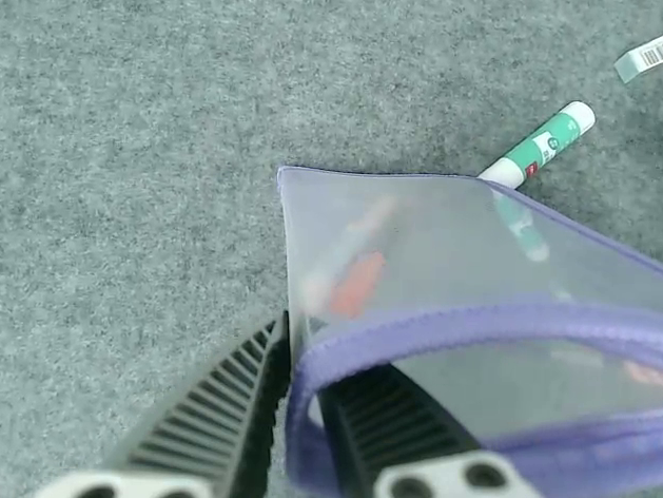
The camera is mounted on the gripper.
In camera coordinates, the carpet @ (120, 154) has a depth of 292 millimetres.
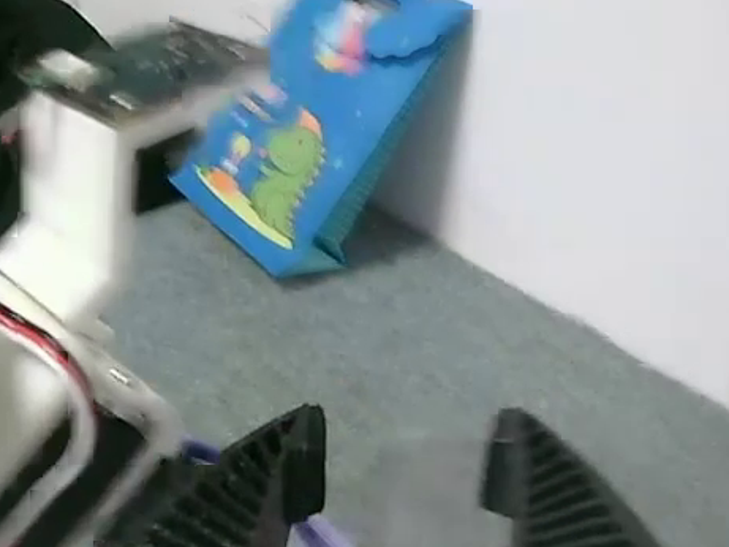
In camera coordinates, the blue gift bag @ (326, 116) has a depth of 609 millimetres.
